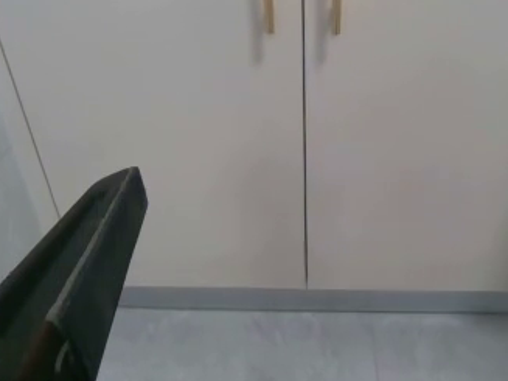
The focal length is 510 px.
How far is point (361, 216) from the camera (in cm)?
81.5
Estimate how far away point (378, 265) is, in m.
0.878
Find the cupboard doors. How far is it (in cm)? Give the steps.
Pixel: (294, 89)
Endpoints: (20, 102), (302, 102)
Size in pixels = 302 − 20 = 282 px
Physical size ≈ 38.9 cm
Depth = focal length × physical size / size in pixels = 510 × 38.9 / 282 = 70.4 cm
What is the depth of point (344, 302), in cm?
99.2
